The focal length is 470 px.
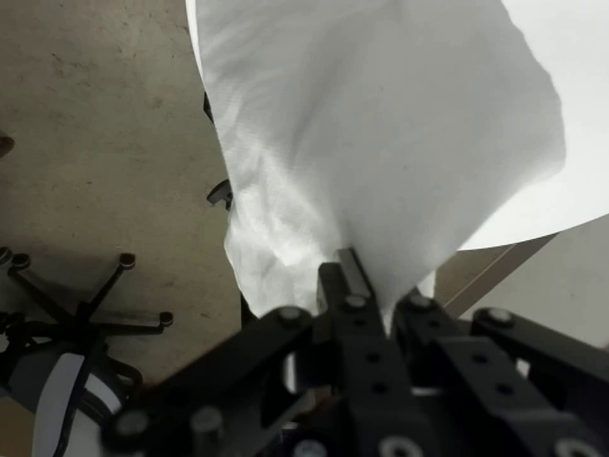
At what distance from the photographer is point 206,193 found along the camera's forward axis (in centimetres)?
173.5

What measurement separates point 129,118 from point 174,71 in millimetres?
230

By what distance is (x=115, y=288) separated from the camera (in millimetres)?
2046

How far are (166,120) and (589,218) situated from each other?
3.944 feet

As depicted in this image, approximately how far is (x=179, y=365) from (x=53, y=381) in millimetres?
1086

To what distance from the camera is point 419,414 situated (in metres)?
0.080

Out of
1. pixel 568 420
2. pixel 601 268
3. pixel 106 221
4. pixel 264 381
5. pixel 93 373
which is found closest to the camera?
pixel 568 420

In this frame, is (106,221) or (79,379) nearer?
(79,379)

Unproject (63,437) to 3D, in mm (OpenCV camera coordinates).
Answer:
(-762, 663, 1422)

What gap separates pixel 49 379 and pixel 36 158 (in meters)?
0.751

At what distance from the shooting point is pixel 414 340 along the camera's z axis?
0.120m

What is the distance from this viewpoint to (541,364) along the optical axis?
0.374ft

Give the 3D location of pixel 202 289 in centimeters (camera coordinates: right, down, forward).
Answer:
(-47.4, 28.3, 211.8)

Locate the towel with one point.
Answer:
[373,127]

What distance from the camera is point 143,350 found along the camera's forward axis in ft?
7.864

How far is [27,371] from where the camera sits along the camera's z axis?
1.512m

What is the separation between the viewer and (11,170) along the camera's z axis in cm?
156.8

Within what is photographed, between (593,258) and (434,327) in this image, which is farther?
(593,258)
